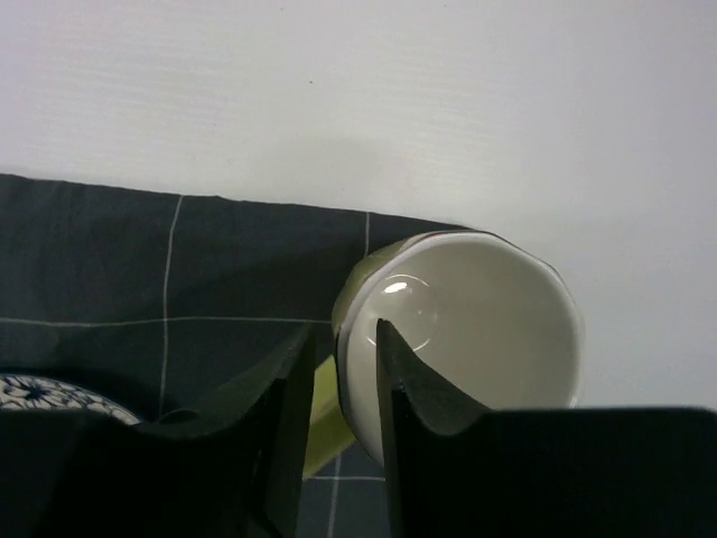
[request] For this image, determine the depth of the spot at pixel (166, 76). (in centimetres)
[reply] 23.0
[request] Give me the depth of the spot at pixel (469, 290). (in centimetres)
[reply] 19.5
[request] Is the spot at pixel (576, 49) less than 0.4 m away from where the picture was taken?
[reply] Yes.
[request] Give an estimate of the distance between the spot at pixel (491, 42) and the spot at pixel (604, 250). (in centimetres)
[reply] 13.9
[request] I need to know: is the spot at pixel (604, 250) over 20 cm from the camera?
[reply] Yes.
